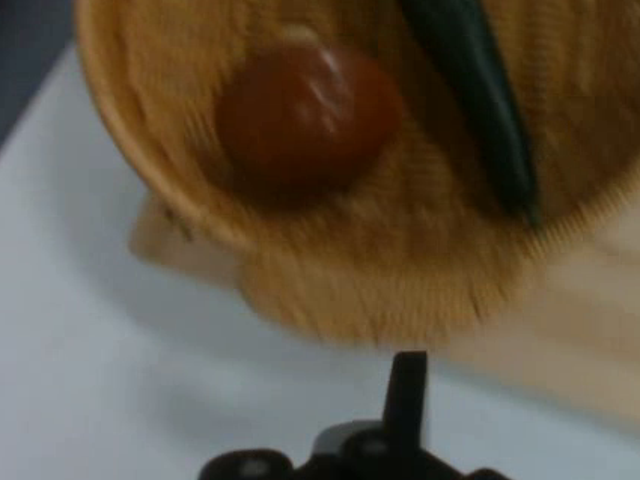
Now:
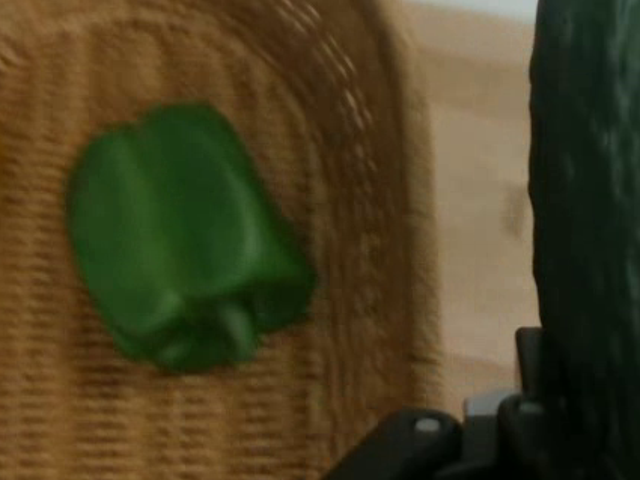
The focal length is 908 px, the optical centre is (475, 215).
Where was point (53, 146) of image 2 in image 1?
out of view
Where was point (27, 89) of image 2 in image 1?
out of view
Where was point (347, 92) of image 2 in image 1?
out of view
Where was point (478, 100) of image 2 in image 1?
out of view
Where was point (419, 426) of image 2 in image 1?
on the gripper
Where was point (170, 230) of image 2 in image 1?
out of view
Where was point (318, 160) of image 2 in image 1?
out of view
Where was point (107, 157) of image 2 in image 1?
out of view
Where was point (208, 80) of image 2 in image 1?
out of view
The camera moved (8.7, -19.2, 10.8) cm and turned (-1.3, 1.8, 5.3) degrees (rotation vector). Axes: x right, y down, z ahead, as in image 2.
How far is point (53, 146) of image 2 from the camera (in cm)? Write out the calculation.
Same point in image 1: out of view, so can't triangulate
Depth by eye ≈ 34.9 cm
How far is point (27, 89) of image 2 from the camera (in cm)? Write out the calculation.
Same point in image 1: out of view, so can't triangulate
Depth by eye ≈ 35.7 cm
